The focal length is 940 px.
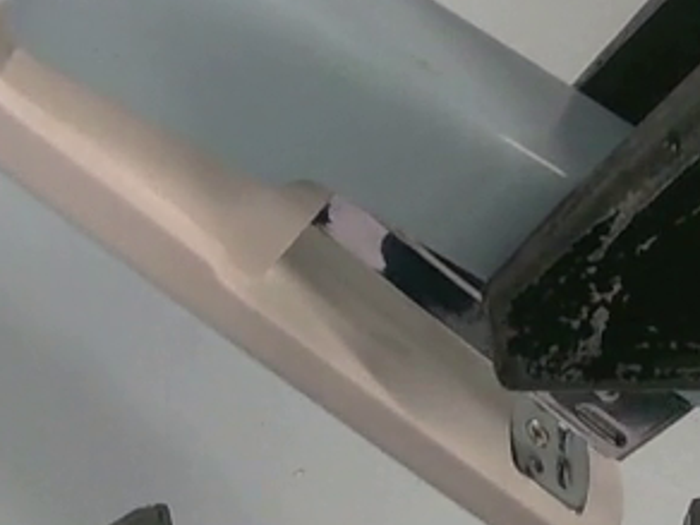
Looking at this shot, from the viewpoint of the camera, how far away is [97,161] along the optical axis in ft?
0.31

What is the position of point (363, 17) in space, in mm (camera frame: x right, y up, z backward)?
(1, 22, -85)

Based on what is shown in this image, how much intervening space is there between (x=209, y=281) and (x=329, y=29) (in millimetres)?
28

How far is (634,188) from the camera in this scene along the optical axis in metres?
0.07

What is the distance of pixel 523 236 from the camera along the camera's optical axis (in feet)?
0.28

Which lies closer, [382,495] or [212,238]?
[212,238]

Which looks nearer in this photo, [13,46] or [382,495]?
[13,46]

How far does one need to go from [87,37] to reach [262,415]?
168 millimetres

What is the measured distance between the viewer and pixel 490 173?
3.32 inches

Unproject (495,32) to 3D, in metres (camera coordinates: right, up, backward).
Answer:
(0.041, 0.065, -0.255)

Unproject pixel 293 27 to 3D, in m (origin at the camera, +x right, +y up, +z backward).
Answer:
(-0.005, 0.022, -0.085)

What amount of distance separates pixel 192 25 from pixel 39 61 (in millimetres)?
19

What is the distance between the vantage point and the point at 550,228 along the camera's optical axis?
3.23 inches

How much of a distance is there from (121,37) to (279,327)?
1.26 inches

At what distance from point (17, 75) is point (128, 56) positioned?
12mm

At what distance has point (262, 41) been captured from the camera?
3.40 inches

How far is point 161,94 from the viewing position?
0.09m

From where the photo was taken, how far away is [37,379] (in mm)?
241

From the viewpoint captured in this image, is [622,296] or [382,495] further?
[382,495]

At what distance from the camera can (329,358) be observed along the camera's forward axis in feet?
0.32
